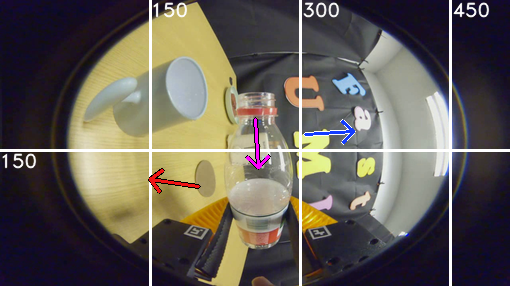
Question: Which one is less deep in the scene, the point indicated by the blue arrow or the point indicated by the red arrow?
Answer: the point indicated by the red arrow

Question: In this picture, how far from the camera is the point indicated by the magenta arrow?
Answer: around 3.6 in

